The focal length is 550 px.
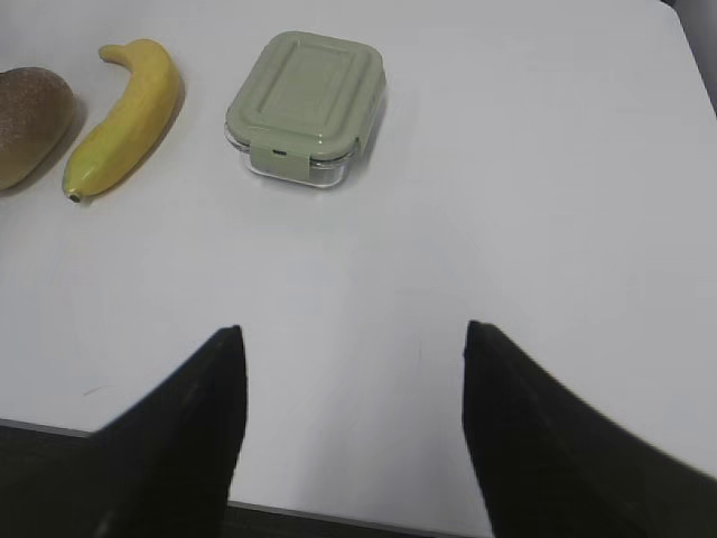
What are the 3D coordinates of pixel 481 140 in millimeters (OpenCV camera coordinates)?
(107, -96, 492)

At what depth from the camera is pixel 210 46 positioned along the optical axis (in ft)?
1.819

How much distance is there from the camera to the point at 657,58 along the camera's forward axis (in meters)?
0.571

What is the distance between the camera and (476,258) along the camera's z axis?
41.8cm

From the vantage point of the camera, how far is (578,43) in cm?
58.1

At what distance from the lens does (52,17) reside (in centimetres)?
57.0

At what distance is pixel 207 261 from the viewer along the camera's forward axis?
0.407 meters

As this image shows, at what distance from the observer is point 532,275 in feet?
1.349

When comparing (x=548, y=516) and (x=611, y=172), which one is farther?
(x=611, y=172)

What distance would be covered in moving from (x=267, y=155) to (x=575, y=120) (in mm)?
291

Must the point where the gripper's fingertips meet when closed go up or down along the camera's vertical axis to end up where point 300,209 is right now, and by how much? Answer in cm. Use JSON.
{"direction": "up", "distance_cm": 5.7}

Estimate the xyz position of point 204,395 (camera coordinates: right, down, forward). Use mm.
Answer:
(-25, 24, 89)

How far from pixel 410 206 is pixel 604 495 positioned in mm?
387

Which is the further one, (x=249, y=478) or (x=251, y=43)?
(x=251, y=43)

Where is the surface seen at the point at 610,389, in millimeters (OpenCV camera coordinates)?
(163, 93, 363)

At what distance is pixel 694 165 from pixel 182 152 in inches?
17.44

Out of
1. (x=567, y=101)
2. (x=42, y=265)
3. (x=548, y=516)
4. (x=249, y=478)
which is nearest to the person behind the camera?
(x=548, y=516)

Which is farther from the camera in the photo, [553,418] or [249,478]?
[249,478]

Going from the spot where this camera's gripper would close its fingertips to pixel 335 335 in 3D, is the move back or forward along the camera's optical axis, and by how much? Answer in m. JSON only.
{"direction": "forward", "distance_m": 0.256}

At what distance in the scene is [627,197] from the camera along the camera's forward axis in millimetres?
459

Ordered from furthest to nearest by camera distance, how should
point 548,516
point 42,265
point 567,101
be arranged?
point 567,101, point 42,265, point 548,516

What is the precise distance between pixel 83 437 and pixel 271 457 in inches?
4.56

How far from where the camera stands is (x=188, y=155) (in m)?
0.467

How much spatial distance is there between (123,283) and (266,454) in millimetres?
161

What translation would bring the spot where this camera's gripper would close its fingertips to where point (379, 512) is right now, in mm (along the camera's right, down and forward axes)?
(11, 125, 194)

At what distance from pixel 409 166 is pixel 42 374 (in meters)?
0.310

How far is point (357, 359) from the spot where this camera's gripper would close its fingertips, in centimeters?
25.1
